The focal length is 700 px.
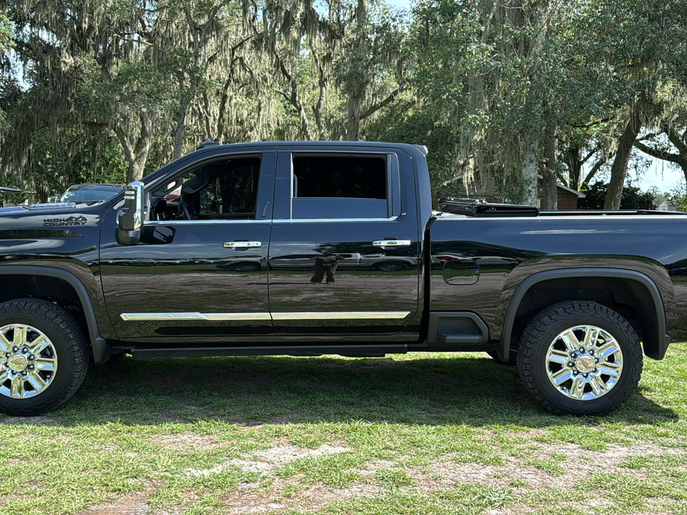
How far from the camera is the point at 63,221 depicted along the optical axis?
4897mm

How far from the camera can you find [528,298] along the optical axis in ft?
17.0

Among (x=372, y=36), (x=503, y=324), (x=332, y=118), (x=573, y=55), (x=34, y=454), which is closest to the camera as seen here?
(x=34, y=454)

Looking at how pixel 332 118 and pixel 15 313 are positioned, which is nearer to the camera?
pixel 15 313

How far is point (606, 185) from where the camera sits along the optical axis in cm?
3426

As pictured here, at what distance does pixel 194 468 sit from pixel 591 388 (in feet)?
9.17

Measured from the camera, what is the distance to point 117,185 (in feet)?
55.2

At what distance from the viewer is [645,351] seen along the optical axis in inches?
204

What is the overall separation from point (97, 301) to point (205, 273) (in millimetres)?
793

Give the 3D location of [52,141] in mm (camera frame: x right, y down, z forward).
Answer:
(-11303, -4500, 27086)

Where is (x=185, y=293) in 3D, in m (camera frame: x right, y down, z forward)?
(-1.09, 0.25, 4.83)

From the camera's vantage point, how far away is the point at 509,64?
15.2 m

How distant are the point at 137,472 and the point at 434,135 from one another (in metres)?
27.7

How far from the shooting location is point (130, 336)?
4959 millimetres

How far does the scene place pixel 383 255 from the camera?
4.86m

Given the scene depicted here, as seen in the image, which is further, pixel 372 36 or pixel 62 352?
pixel 372 36

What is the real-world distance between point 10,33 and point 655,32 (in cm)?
1893

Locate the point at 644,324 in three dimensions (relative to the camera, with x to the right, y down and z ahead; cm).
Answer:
(221, 49, 518)

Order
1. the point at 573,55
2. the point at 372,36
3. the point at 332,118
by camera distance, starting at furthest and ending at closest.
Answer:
the point at 332,118
the point at 372,36
the point at 573,55

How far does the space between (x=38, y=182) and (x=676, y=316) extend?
3469 cm

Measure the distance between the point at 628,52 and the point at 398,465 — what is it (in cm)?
1437

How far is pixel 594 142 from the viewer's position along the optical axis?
37483mm

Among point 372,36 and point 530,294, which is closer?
point 530,294
